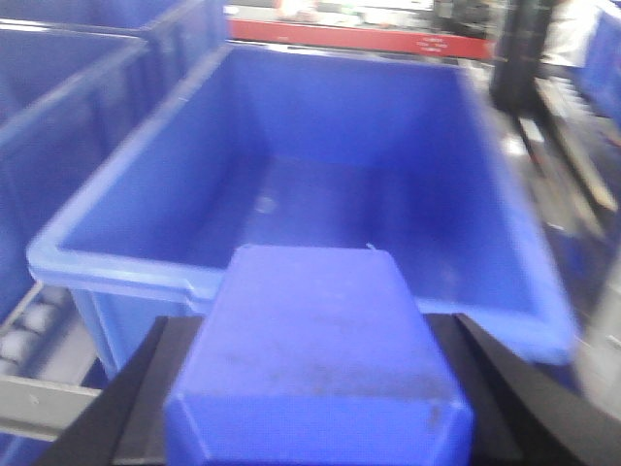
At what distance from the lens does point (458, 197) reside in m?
0.545

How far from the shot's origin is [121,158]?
0.444 meters

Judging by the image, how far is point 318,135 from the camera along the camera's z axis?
0.767 m

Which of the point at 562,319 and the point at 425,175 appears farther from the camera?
the point at 425,175

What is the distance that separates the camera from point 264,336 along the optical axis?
0.079 meters

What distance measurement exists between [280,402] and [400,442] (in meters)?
0.016

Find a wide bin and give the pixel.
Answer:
[115, 262]

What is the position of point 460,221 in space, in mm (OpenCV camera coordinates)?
(161, 5, 516)

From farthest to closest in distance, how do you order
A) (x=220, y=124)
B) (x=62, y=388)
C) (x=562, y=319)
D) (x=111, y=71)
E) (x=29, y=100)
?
(x=29, y=100) → (x=220, y=124) → (x=111, y=71) → (x=62, y=388) → (x=562, y=319)

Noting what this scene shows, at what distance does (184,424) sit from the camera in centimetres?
6.2

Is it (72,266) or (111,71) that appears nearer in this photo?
(72,266)

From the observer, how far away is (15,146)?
475mm

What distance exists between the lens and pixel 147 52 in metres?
0.742

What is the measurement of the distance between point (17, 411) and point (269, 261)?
1.286 ft

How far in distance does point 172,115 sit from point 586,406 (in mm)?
518

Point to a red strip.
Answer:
[360, 36]

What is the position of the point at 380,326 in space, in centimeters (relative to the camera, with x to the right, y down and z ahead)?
(1.2, 1.9, 8.2)

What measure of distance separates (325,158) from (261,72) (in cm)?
16.8

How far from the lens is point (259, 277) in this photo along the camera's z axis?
3.89 inches
